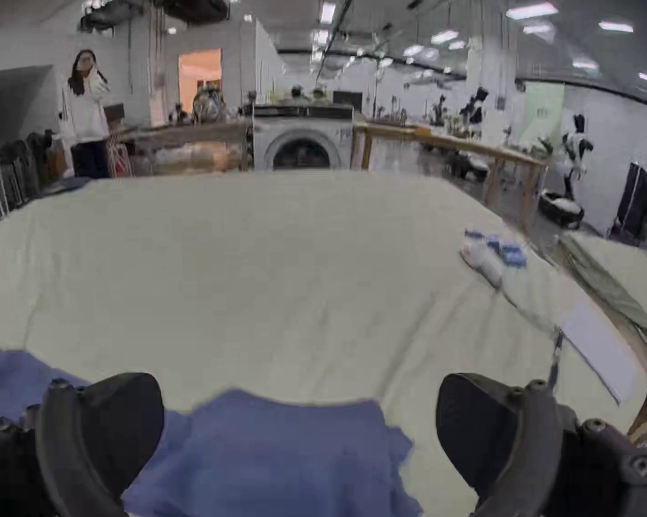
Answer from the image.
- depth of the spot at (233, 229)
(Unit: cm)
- 55 cm.
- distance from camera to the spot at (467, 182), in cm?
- 373 cm.
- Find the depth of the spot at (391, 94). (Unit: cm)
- 679 cm from the camera.
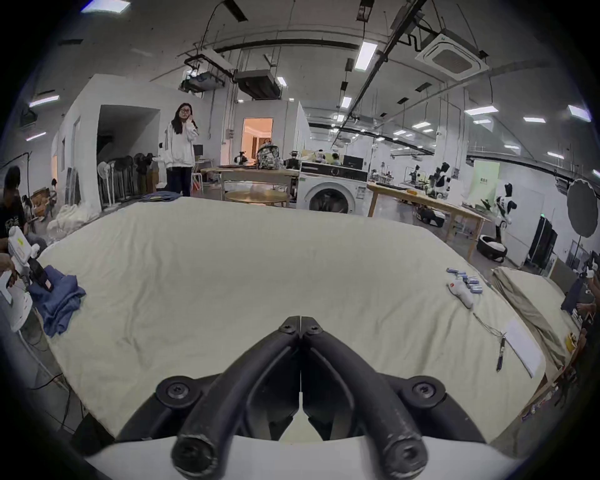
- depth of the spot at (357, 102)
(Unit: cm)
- 534 cm.
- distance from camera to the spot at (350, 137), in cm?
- 710 cm.
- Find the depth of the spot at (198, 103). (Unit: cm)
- 413 cm from the camera.
